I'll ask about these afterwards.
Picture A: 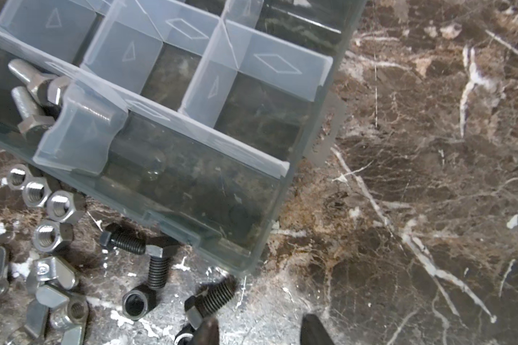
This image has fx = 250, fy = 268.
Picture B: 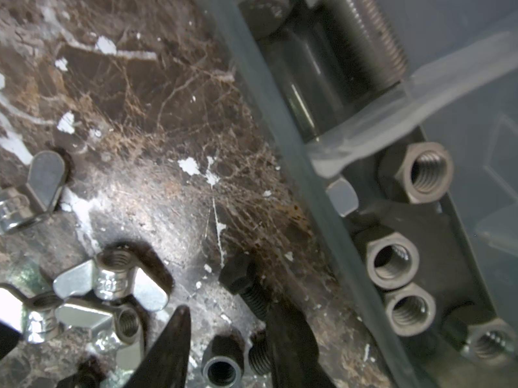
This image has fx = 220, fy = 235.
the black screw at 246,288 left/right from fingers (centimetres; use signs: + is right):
+0.9
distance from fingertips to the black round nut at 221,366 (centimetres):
4.6
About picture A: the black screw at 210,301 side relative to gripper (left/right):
left
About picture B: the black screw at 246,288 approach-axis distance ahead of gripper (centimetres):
1.2
